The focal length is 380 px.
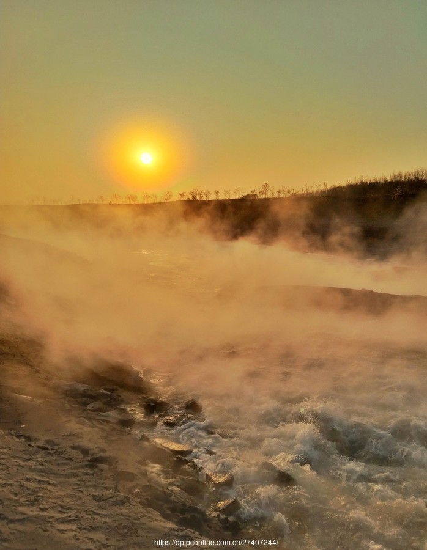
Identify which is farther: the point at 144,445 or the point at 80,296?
the point at 80,296

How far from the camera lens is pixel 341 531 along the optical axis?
343cm

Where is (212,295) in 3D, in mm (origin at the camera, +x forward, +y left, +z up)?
(11648, 28, -624)

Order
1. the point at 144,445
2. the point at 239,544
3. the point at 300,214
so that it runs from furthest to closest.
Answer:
the point at 300,214 > the point at 144,445 > the point at 239,544

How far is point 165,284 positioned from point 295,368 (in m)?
7.03

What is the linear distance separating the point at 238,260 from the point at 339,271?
4.99 metres

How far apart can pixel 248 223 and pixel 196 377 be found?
25925 mm

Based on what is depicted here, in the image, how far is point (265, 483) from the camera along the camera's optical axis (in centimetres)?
404

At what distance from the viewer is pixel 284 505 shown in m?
3.73

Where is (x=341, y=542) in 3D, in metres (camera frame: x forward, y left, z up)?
(3.31, -1.11, -2.32)

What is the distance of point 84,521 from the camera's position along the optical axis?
9.18ft

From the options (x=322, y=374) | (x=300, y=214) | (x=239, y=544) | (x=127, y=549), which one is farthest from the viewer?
(x=300, y=214)

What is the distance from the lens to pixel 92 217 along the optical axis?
39.3 metres

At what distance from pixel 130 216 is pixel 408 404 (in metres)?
34.8

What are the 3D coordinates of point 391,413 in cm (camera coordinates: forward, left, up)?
(539, -252, -195)

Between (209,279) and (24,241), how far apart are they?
6.91 m

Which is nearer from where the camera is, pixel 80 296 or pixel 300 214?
pixel 80 296

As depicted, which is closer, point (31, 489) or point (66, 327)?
point (31, 489)

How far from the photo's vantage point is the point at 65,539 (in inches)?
101

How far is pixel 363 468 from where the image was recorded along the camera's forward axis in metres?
4.30

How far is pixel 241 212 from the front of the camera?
113 feet

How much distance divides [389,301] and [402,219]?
19.9 m

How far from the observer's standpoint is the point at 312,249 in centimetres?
2417
